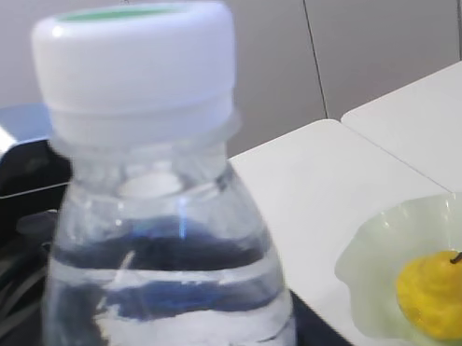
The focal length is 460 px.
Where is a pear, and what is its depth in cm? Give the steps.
Pixel: (435, 295)
Opposite edges: (432, 254), (432, 339)
Apparent size = 339 - 254 = 85 px
True size ≈ 7.6 cm
Depth = focal length · true size / apparent size = 460 · 7.6 / 85 = 41.1 cm
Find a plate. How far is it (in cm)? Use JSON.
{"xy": [377, 269], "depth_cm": 46.6}
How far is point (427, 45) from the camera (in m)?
1.283
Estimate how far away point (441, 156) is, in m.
0.622
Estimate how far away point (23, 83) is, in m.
1.058
